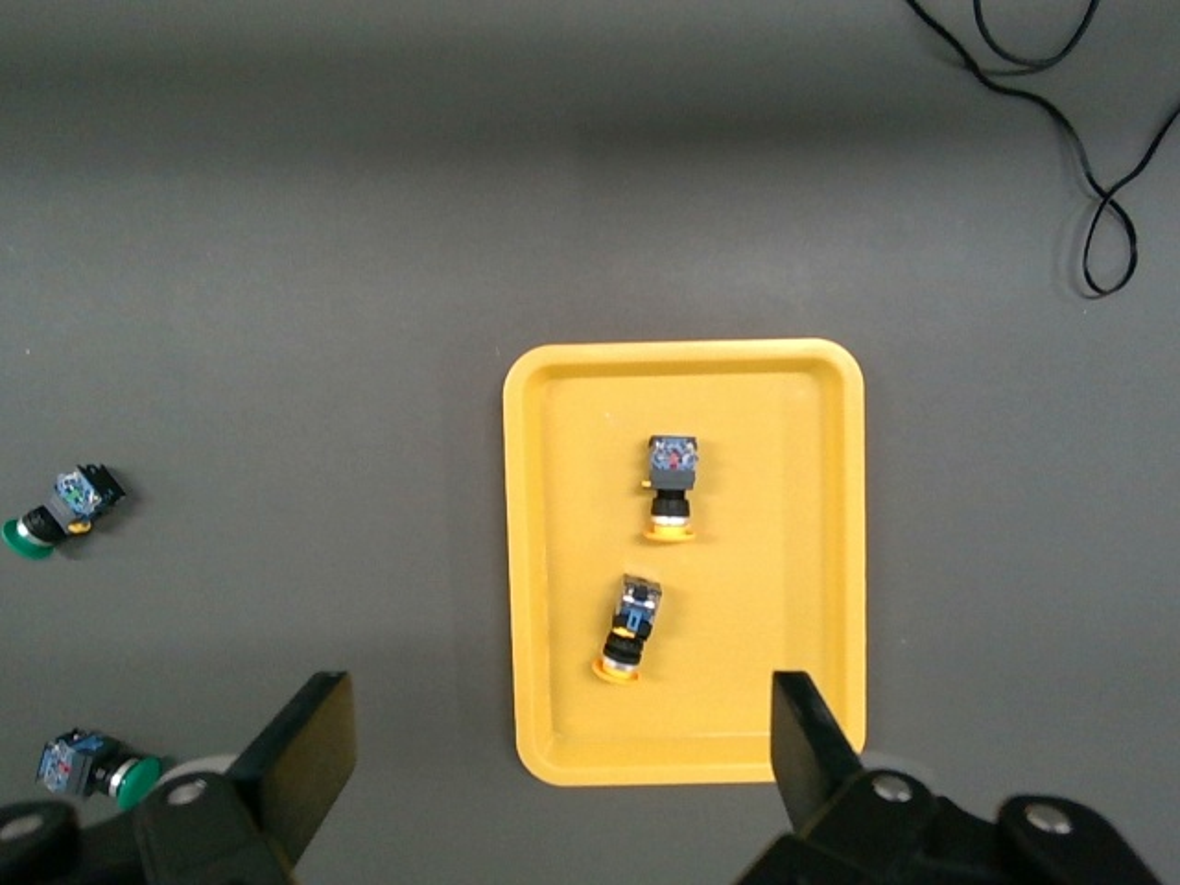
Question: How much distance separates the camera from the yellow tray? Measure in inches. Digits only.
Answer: 22.2

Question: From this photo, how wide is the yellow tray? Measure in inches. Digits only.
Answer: 10.5

